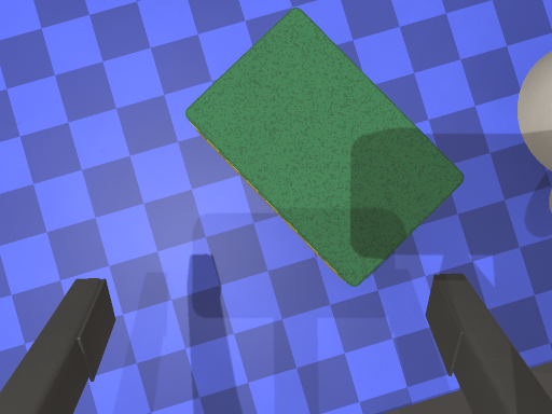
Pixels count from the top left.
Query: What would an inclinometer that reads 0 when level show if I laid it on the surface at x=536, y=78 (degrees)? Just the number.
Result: 90
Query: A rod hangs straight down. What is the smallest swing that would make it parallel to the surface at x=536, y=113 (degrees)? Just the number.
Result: 0
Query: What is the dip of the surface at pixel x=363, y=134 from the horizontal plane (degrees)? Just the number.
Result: 0
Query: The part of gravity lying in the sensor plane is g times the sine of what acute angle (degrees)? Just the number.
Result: 2
